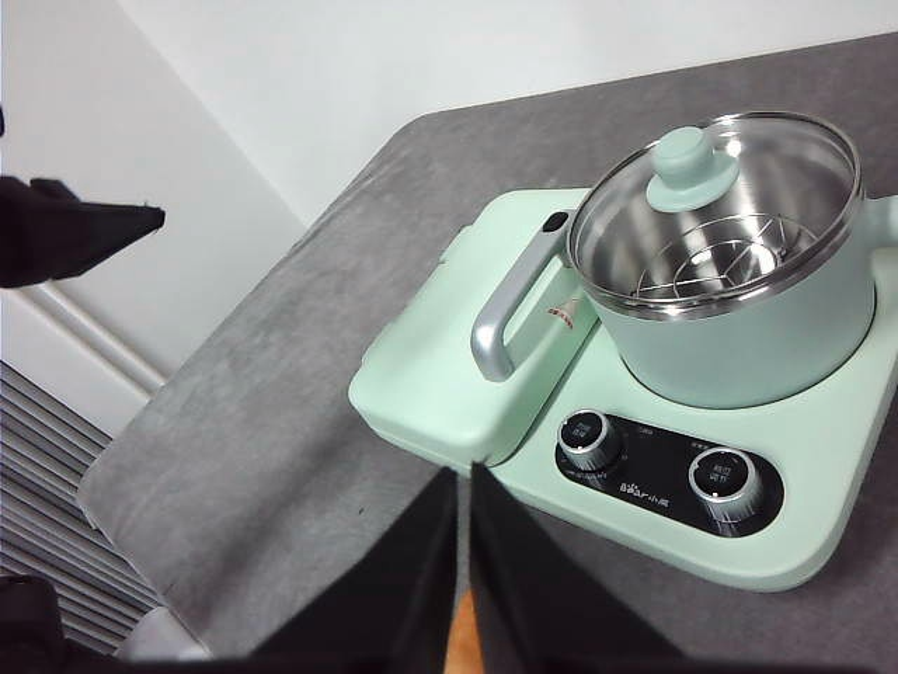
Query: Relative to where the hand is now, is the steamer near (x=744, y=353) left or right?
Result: With the gripper as reference, the steamer near (x=744, y=353) sits to the right.
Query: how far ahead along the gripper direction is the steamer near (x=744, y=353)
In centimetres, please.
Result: Along where the gripper points, the separation between its tips and the steamer near (x=744, y=353) is 20.4 cm.
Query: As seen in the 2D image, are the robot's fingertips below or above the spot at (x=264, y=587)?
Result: The robot's fingertips appear above the spot at (x=264, y=587) in the 2D image.
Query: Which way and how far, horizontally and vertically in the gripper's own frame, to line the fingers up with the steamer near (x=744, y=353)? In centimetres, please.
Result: In gripper coordinates, pointing the fingers straight at the steamer near (x=744, y=353) calls for a shift of 14.9 cm to the right and 5.8 cm down.
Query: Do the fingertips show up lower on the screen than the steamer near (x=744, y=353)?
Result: Yes.
